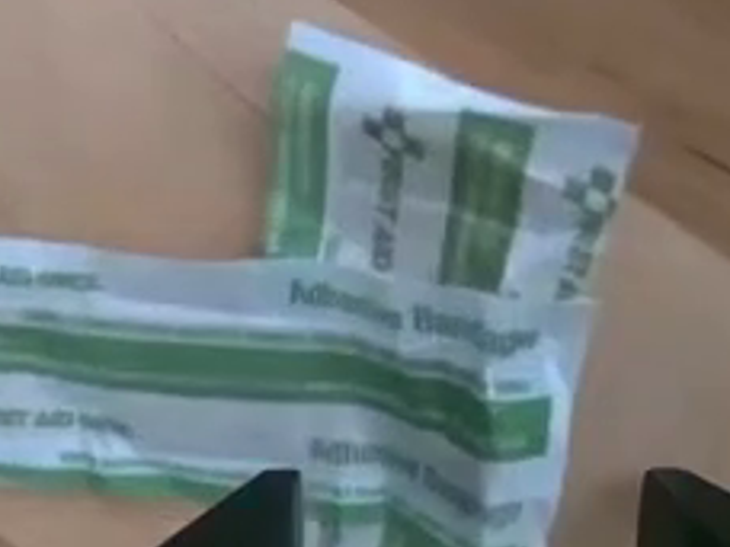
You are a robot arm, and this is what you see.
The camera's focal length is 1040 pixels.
**If only the left half of the picture were kept, would the green strip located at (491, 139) be cropped out?
(A) yes
(B) no**
A

**Hit the green strip from its left side, as seen in the image: would it move toward the picture's middle?
(A) yes
(B) no**
B

